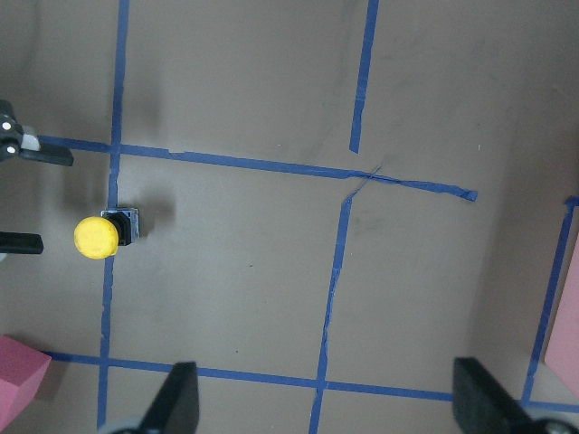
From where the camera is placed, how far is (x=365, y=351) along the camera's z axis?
460 millimetres

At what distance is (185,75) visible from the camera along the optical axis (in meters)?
0.419

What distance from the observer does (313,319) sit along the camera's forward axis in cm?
45.5

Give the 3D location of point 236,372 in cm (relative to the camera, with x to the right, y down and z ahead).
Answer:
(-6.0, 16.9, 46.2)

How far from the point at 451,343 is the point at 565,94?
0.284m

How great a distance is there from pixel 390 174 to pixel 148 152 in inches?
9.79

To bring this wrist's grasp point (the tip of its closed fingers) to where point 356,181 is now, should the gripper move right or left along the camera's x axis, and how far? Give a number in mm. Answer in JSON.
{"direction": "right", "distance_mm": 56}

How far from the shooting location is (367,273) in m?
0.448

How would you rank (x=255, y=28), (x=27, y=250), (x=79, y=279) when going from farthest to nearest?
(x=79, y=279)
(x=255, y=28)
(x=27, y=250)

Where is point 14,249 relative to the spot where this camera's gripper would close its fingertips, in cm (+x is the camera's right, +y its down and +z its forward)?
(-23.1, -3.4, 17.2)

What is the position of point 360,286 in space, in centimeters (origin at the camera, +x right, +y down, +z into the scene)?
(7.5, 7.2, 45.0)

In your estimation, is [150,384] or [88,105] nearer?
[88,105]

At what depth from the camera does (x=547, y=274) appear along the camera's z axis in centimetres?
45.0

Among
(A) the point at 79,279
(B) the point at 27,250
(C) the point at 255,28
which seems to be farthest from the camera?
(A) the point at 79,279

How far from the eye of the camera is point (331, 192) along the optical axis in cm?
43.6

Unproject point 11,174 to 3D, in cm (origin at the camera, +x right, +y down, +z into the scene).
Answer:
(-28.8, -4.5, 43.0)

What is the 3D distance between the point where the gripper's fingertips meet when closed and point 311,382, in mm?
329

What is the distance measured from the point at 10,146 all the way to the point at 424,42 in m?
0.373

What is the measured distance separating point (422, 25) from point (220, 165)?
0.244 metres

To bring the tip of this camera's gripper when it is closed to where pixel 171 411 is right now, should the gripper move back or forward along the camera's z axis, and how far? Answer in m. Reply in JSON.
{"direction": "back", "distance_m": 0.045}

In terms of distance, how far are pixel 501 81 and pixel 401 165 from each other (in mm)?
129

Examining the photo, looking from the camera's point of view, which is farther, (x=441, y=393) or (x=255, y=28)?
(x=441, y=393)

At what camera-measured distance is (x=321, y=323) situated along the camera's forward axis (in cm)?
45.5

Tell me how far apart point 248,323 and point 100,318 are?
15.9cm

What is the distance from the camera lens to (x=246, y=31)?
0.413m

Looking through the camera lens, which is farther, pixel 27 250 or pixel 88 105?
pixel 88 105

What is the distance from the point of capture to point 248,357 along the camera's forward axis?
460 millimetres
